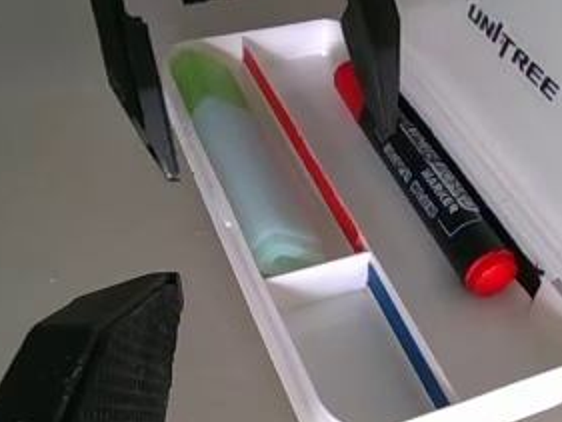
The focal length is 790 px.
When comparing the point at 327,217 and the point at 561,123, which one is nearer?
the point at 561,123

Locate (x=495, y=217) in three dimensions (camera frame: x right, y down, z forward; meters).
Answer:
(0.073, 0.002, 0.265)

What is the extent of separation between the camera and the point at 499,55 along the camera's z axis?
0.261m

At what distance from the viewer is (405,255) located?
27.4cm

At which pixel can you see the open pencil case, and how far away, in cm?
[555, 97], 23.7 cm

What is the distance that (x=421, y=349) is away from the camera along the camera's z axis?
0.763 feet

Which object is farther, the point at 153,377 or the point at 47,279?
the point at 47,279

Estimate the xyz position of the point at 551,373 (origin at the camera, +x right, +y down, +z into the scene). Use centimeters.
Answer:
(7.6, 4.6, 21.5)

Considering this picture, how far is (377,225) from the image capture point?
283 millimetres

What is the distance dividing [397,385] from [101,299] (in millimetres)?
162

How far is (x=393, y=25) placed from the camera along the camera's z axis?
0.908 ft

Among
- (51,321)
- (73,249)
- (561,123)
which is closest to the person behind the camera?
(51,321)

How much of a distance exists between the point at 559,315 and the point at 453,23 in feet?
0.366

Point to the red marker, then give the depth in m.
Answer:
(431,193), 0.272 m

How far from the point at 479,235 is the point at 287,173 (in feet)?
0.262

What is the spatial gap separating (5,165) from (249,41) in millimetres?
110

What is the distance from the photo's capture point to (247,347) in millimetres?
249

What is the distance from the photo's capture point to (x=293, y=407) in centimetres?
23.3

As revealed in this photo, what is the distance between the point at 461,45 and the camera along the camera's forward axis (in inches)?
11.12
